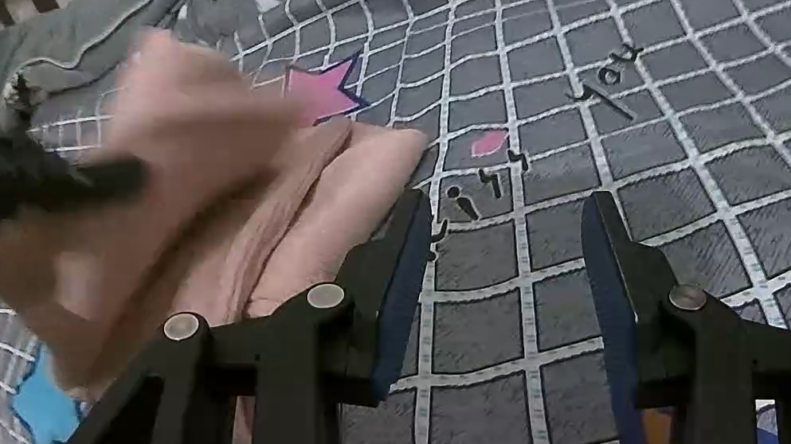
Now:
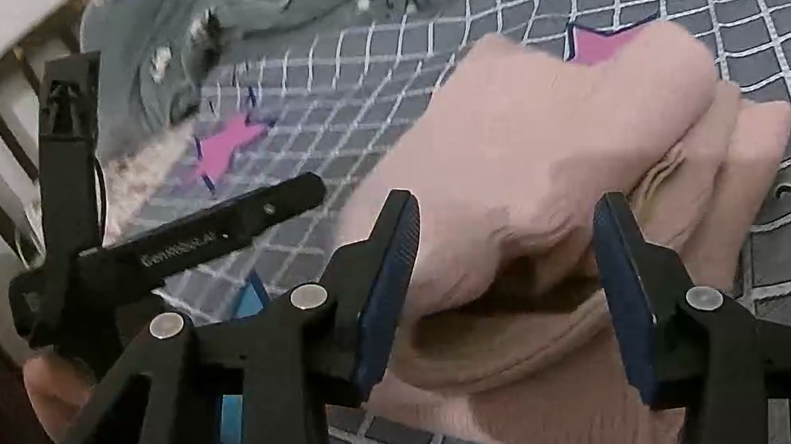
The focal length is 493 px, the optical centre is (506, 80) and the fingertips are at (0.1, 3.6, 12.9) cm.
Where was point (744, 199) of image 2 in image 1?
[335, 228]
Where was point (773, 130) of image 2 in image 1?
[379, 158]
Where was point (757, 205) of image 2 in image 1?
[365, 232]
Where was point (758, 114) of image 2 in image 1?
[372, 144]
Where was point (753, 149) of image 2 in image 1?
[354, 178]
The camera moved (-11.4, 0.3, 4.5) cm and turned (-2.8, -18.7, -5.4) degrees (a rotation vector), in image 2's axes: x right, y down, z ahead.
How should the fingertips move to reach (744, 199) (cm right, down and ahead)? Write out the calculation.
In image 1: (335, 228)
Lens distortion: too large to triangulate
Estimated depth ≈ 18.9 cm
Right of the camera ≈ 10.2 cm
Down from the camera ≈ 5.1 cm
Offset = (right, down, depth) - fingertips = (10.2, 5.1, 18.9) - (0.1, 3.6, 12.9) = (10.1, 1.5, 6.0) cm
Between the fingers? no
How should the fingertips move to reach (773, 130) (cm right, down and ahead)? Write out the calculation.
In image 1: (379, 158)
Lens distortion: too large to triangulate
Estimated depth ≈ 21.2 cm
Right of the camera ≈ 12.8 cm
Down from the camera ≈ 2.4 cm
Offset = (right, down, depth) - fingertips = (12.8, 2.4, 21.2) - (0.1, 3.6, 12.9) = (12.7, -1.2, 8.3) cm
Between the fingers? no
